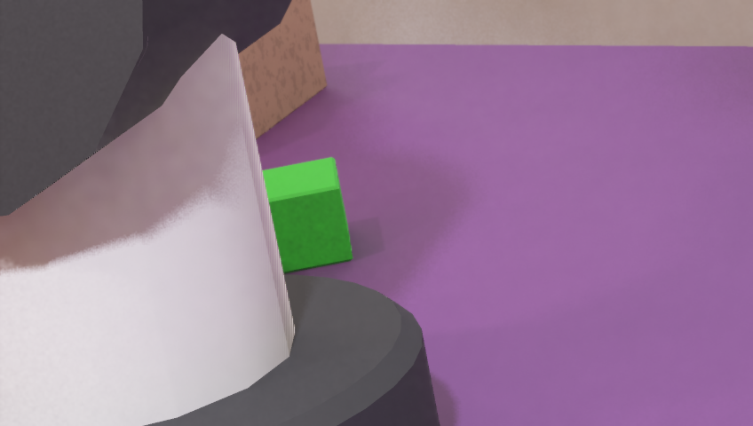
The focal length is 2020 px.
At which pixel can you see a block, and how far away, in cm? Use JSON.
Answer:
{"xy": [308, 215], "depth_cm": 61.9}

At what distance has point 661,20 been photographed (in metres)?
1.109

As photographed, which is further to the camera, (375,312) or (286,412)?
(375,312)

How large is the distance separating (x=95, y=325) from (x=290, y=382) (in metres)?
0.043

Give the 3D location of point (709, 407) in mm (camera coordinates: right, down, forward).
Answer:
(76, 44, 458)

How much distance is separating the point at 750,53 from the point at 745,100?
77mm

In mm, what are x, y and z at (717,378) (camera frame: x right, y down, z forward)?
(80, 39, 475)

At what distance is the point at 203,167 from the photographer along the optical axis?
41.2 centimetres

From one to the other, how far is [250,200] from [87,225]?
0.132 feet

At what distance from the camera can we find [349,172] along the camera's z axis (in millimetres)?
733

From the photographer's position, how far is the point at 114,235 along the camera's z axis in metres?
0.403

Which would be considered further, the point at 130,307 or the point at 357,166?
the point at 357,166

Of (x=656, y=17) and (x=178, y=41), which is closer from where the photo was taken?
(x=178, y=41)

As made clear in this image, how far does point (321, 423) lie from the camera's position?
0.402 m

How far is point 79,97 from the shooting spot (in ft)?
1.214

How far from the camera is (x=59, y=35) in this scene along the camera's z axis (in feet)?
1.205

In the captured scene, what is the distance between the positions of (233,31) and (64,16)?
0.069 meters

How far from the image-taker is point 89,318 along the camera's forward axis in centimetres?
40.6
